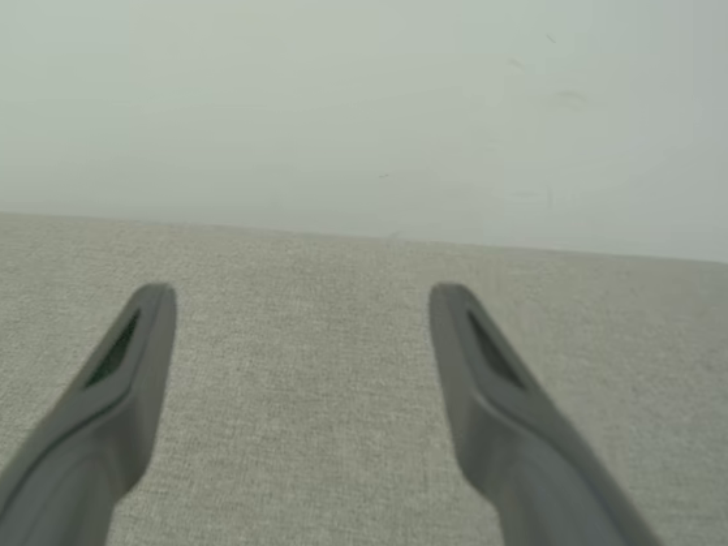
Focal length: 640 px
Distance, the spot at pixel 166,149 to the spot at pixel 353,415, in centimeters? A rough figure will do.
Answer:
43 centimeters
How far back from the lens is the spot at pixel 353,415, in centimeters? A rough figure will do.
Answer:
31 centimeters
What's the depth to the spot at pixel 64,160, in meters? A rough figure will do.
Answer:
0.65 meters
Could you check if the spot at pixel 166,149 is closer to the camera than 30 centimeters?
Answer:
No
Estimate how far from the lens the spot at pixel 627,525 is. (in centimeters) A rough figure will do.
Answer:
7 centimeters
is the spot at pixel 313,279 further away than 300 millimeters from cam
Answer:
Yes
